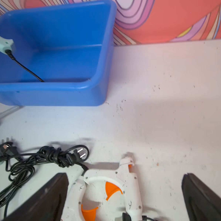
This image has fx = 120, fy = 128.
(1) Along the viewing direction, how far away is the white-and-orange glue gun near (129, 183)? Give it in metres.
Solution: 0.255 m
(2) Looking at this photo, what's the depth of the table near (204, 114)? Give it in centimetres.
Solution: 28.6 cm
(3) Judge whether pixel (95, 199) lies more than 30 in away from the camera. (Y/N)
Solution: N
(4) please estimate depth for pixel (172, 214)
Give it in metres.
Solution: 0.224 m
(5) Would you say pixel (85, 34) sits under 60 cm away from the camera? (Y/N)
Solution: Y
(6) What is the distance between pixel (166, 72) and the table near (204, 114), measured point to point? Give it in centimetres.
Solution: 16.3 cm
